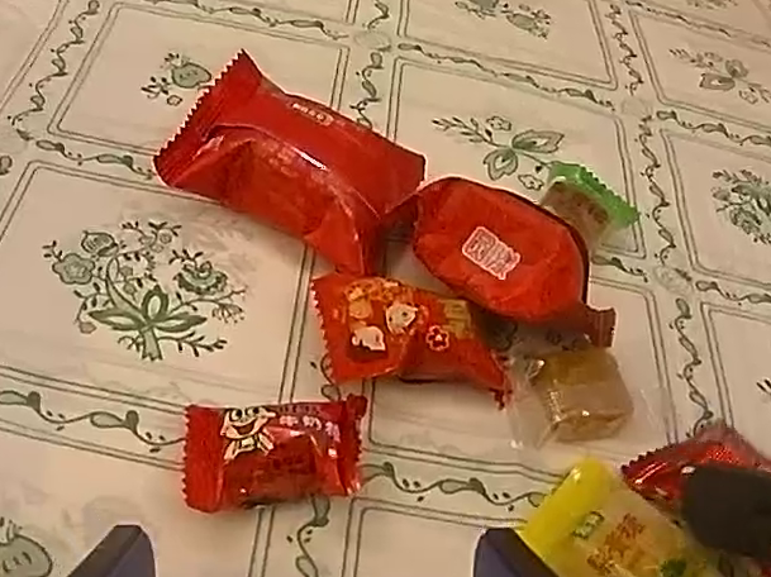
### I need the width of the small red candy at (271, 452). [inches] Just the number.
0.8

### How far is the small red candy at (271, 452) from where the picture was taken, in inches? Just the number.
7.6

